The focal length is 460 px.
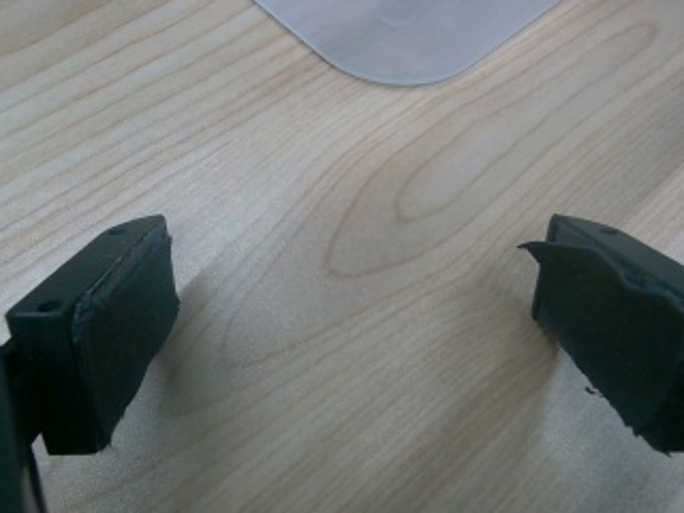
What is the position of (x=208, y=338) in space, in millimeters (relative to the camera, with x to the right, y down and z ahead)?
(-29, 18, 99)

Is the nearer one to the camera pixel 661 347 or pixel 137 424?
pixel 661 347

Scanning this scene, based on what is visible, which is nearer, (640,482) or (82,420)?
(82,420)

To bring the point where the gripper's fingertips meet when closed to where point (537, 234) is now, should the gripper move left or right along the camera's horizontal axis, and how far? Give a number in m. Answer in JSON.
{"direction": "right", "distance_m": 0.042}

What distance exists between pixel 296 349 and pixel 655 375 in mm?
63

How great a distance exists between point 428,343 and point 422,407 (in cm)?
1.4

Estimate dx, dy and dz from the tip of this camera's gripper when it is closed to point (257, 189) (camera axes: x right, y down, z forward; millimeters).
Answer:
(-26, -23, 1)

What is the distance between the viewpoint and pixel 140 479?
8.7 cm

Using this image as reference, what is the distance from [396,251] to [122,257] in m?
0.060

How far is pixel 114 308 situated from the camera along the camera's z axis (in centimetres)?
7.0

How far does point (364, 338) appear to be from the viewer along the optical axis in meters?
0.101

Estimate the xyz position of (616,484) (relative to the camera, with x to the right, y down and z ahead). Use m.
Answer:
(0.053, 0.044, 0.091)

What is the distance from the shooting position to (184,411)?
92 mm

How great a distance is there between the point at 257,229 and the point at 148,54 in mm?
66

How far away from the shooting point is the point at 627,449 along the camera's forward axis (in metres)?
0.094

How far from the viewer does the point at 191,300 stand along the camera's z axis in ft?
0.335

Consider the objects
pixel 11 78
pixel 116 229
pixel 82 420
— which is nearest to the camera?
pixel 82 420

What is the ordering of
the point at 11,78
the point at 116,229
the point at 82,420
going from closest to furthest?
the point at 82,420
the point at 116,229
the point at 11,78

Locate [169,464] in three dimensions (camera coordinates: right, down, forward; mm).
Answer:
(-34, 41, 88)

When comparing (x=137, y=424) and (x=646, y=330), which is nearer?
(x=646, y=330)

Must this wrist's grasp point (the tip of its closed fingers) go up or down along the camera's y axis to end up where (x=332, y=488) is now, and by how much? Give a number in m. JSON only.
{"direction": "down", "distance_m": 0.038}

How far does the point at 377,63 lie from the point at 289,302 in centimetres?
7.5

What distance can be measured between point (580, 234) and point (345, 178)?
0.180 feet

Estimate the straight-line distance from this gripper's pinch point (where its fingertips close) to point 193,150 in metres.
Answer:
0.056

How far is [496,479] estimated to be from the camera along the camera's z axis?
0.091m

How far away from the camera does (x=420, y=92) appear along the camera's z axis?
129 mm

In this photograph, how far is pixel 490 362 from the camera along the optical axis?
100mm
